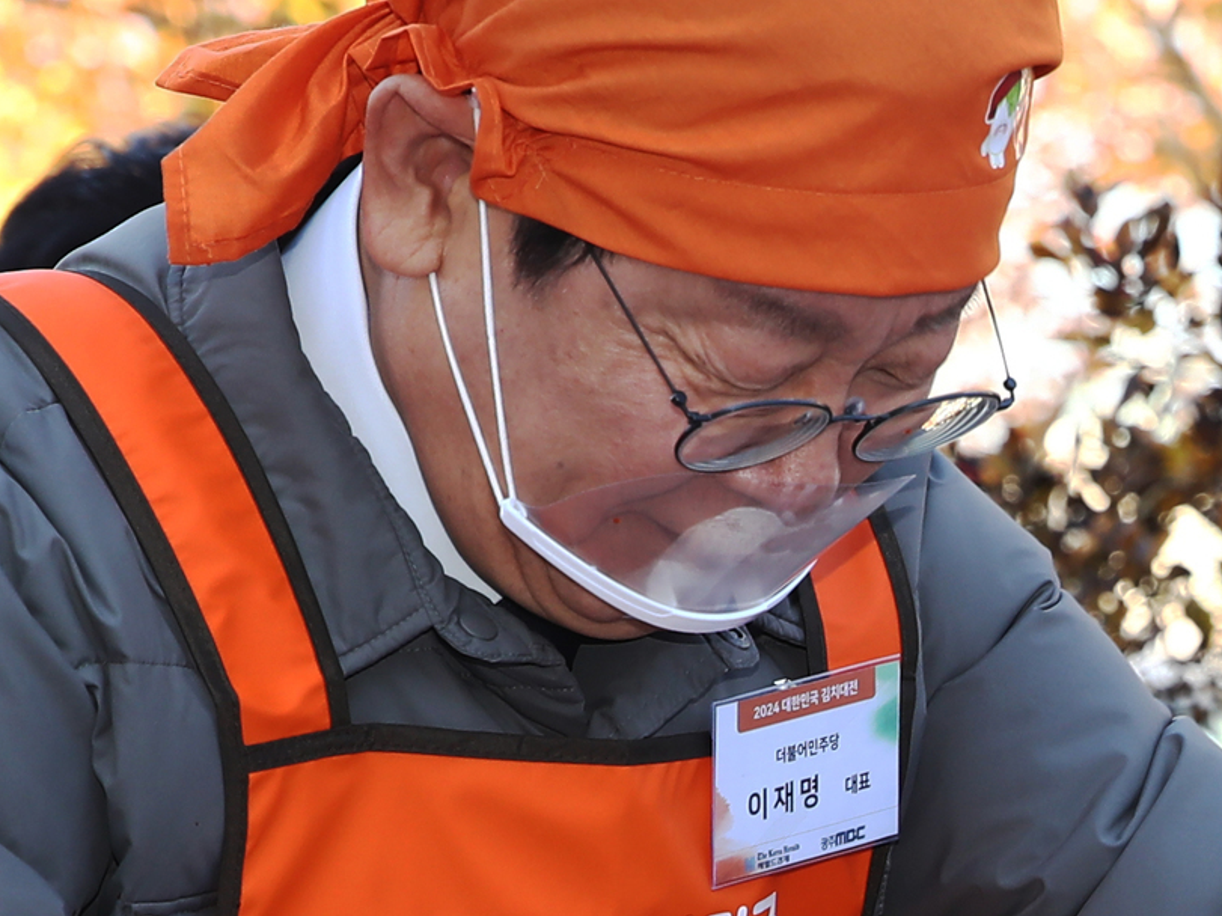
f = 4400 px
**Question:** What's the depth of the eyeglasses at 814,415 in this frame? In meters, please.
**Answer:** Maybe 1.368 meters.

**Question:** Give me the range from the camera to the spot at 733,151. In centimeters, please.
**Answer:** Depth: 129.7 centimeters.

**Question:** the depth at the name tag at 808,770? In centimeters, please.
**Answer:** Its depth is about 147.2 centimeters.

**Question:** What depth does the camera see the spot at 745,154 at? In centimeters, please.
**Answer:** Roughly 129.7 centimeters from the viewpoint.

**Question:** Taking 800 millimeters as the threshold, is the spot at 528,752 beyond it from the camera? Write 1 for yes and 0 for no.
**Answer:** 1

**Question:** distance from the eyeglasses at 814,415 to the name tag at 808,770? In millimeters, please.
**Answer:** Roughly 147 millimeters in a straight line.

